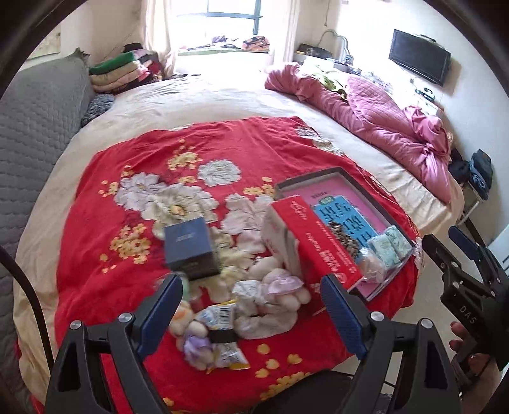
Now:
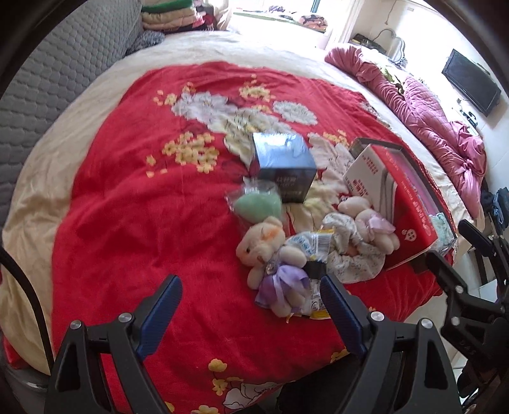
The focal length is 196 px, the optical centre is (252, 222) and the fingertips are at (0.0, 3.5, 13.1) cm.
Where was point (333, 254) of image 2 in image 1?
[241, 319]
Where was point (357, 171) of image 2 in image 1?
[266, 231]
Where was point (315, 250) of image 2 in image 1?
[217, 321]
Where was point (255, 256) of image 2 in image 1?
[172, 332]
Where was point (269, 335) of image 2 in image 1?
[197, 382]
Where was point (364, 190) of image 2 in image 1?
[275, 248]
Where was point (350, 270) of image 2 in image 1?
[263, 327]
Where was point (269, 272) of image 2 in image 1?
[184, 341]
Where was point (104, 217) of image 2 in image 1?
[82, 308]
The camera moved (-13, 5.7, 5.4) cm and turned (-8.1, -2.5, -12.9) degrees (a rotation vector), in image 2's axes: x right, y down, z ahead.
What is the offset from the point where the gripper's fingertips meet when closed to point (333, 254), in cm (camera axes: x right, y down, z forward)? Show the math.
Same point in image 1: (241, 319)
Lens distortion: too large to triangulate
Depth ≈ 22.1 cm
Right of the camera ≈ 9.8 cm
Down from the camera ≈ 3.8 cm
From the fingertips = (right, down, depth) - fingertips = (9.8, 3.8, 22.1) - (0.0, 3.5, 13.1) = (9.8, 0.3, 9.0) cm
Would closing now pinch that exact spot? no
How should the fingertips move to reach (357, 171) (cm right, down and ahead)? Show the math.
Same point in image 1: (266, 231)
Lens distortion: too large to triangulate
Depth ≈ 27.6 cm
Right of the camera ≈ 17.0 cm
Down from the camera ≈ -8.3 cm
From the fingertips = (right, down, depth) - fingertips = (17.0, -8.3, 27.6) - (0.0, 3.5, 13.1) = (17.0, -11.8, 14.5) cm
Would closing now pinch that exact spot? no
